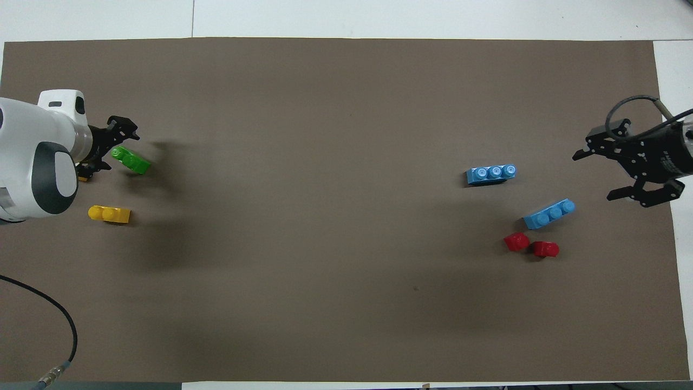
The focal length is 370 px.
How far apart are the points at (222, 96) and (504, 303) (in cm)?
81.1
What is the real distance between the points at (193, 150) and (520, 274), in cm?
80.5
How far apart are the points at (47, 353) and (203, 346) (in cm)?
34.1
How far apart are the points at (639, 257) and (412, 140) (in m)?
0.578
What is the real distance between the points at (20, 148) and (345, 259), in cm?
59.4
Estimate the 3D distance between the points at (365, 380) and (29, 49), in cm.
112.7
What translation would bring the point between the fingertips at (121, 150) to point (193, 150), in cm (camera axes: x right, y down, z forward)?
13.7, -0.8, 5.3
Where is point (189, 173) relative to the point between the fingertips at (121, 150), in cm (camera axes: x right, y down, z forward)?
13.4, 4.7, 3.7
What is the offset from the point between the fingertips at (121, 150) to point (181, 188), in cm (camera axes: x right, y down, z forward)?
11.8, 8.3, 3.6
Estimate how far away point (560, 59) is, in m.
0.890
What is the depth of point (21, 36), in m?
0.916
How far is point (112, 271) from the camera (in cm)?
83.7
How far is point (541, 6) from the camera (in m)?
0.916
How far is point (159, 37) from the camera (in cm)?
90.8
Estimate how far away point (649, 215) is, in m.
0.848
